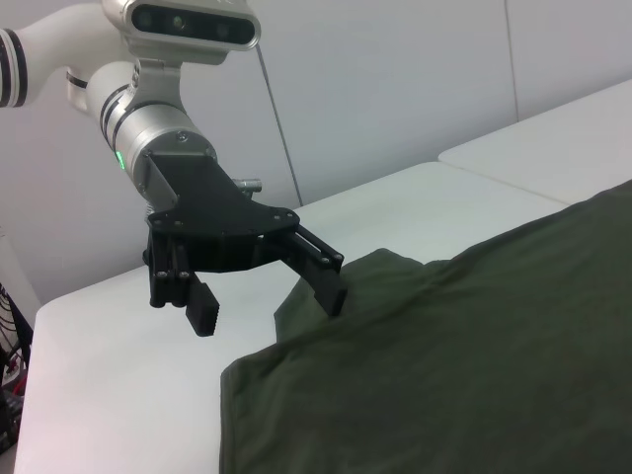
Measured from the camera, the spot at (236, 118) is 86.3 cm away.
Measured from the camera, the spot at (585, 406) is 39.0 cm away.
Measured from the camera, the spot at (108, 266) is 85.4 cm away.
Measured from the camera, the spot at (68, 210) is 81.2 cm away.
Measured from the camera, the spot at (70, 412) is 53.3 cm away.
